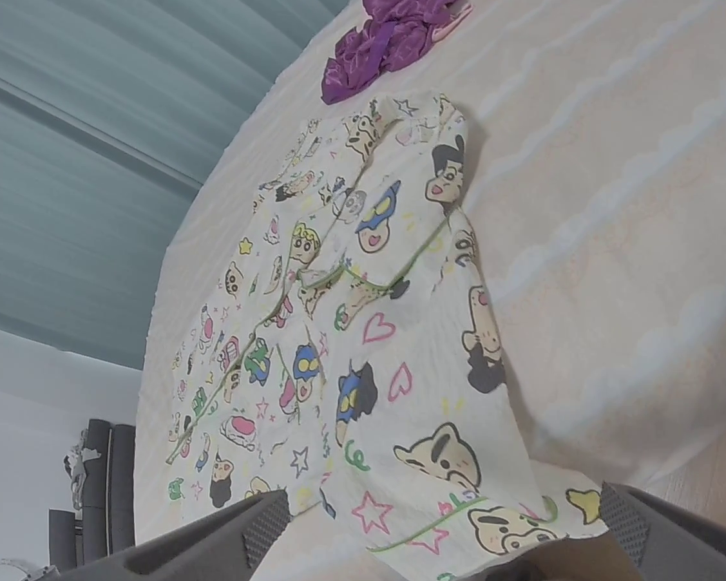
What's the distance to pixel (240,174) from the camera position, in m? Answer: I'd say 0.842 m.
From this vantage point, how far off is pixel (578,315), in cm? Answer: Around 13.9 cm.
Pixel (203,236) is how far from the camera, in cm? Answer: The camera is 88.8 cm from pixel (203,236).
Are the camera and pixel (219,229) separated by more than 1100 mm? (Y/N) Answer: N
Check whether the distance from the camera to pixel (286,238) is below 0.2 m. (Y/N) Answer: N
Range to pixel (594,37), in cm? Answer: I'd estimate 19.3 cm.
